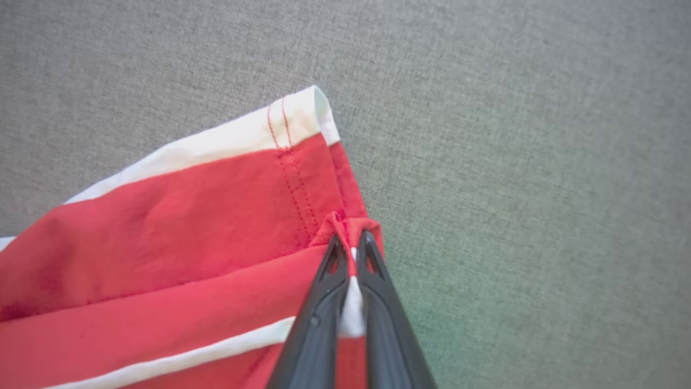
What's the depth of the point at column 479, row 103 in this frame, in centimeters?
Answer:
approx. 11.6 cm
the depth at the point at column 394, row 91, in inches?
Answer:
approx. 4.6 in
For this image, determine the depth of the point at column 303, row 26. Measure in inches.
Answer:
approx. 4.7 in
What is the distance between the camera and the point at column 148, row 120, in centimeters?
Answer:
approx. 12.8 cm
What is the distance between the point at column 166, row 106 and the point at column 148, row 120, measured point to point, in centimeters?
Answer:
approx. 1.2 cm
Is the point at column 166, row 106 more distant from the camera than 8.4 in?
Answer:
no
